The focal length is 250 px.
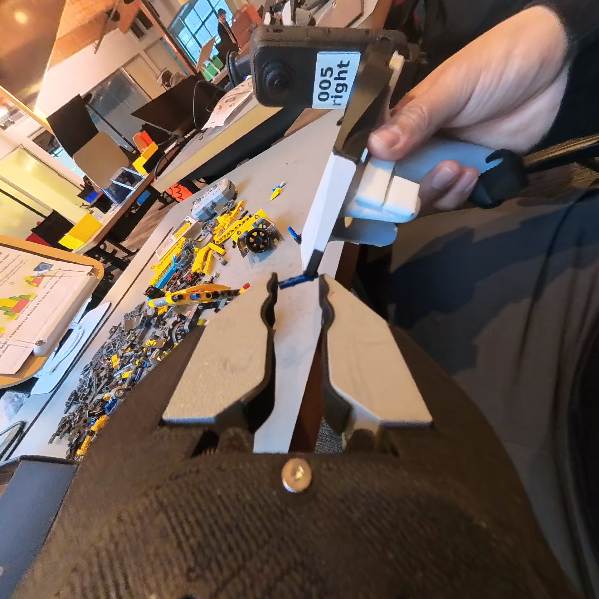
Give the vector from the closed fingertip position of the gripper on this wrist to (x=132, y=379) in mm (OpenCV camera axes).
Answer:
(-220, 120, 179)

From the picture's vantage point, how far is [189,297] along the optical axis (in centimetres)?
22.0

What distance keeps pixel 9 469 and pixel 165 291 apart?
0.910ft

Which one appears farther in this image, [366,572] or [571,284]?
[571,284]

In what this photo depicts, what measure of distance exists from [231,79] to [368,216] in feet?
2.906

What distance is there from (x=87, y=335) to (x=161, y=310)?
12.94 inches

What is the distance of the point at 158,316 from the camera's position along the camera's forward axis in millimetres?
396

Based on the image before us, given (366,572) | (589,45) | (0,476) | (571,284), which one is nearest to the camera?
(366,572)

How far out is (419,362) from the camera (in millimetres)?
79

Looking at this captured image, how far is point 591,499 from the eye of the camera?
13.6 cm

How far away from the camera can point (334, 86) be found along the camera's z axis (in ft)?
0.630

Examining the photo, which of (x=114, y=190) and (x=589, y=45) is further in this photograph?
(x=114, y=190)

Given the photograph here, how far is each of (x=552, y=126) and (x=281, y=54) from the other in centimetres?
17.9

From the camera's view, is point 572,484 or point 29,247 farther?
point 29,247

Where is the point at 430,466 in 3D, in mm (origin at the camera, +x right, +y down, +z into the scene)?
(28, 36, 55)

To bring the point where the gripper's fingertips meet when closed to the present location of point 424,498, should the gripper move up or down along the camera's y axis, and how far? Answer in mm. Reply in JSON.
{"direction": "down", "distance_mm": 52}

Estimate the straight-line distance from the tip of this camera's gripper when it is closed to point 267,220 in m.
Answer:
0.185

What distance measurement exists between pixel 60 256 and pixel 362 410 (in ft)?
2.630

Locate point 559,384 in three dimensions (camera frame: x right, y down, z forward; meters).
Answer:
(0.182, 0.059, 0.176)

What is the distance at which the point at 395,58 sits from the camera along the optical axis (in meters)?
0.151

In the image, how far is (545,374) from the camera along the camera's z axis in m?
0.182

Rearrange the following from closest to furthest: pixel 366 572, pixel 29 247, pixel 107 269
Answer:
pixel 366 572 < pixel 29 247 < pixel 107 269

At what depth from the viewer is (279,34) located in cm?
16.9

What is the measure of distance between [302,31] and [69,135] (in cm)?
207.2

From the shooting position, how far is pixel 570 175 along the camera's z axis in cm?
84.4

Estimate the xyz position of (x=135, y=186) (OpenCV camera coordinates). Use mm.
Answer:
(-1184, -816, 1819)

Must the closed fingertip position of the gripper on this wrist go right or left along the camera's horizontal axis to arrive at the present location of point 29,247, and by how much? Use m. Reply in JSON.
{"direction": "left", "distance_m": 0.619}
